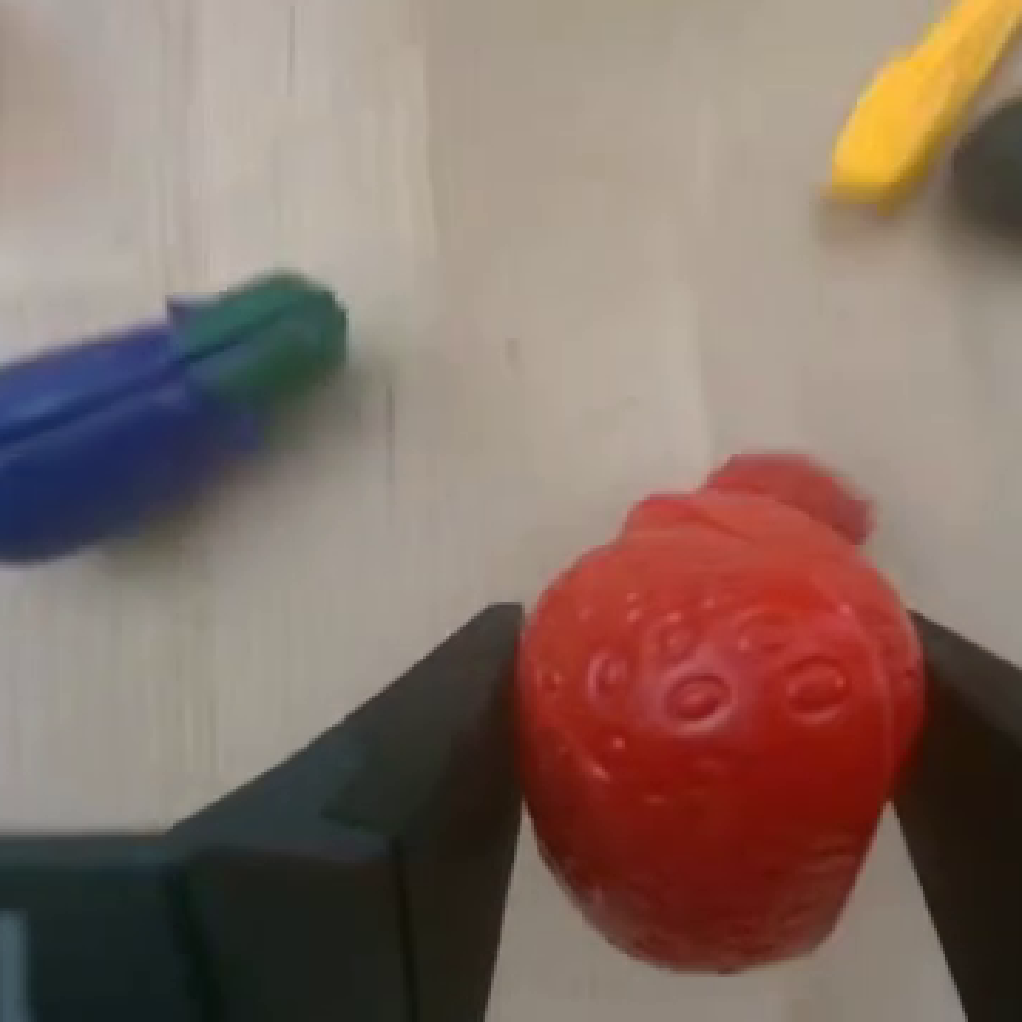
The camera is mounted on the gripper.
The true width of the strawberry is 0.038 metres.
Measured from the camera, the strawberry is 0.078 metres away.
